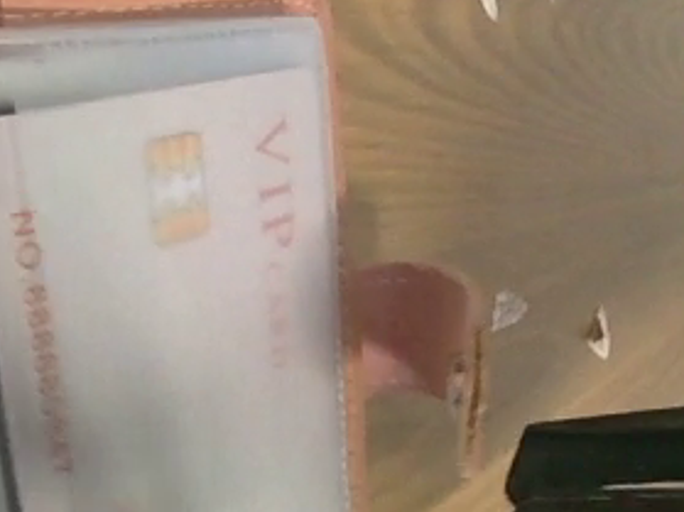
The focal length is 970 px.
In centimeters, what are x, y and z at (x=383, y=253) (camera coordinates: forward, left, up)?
(16.2, -0.6, 0.0)

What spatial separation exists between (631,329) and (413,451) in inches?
5.29

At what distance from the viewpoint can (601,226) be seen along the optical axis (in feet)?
0.853

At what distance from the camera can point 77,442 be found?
0.093 meters

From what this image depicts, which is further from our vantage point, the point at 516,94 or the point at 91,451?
the point at 516,94

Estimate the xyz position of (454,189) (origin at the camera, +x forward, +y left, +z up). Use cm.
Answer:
(18.3, -2.0, 1.2)

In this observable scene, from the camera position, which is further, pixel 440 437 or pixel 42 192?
pixel 440 437

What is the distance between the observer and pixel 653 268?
306 mm

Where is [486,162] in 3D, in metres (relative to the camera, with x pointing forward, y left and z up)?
(0.195, -0.027, 0.018)

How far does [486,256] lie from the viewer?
19.9 centimetres

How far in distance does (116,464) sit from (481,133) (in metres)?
0.115

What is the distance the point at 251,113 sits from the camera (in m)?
0.114

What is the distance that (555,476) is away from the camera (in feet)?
0.524

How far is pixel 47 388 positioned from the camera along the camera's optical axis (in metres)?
0.089

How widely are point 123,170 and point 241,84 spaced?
0.072 ft

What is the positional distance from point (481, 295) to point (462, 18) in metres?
0.054

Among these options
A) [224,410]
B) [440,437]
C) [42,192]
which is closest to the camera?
[42,192]

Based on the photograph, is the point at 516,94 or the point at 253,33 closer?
the point at 253,33

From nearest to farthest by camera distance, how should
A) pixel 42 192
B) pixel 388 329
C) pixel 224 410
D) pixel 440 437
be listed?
1. pixel 42 192
2. pixel 224 410
3. pixel 388 329
4. pixel 440 437

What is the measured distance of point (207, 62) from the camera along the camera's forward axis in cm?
11.1

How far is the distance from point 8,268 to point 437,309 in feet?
0.209

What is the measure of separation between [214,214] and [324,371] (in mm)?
33

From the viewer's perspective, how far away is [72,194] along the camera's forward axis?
91 millimetres
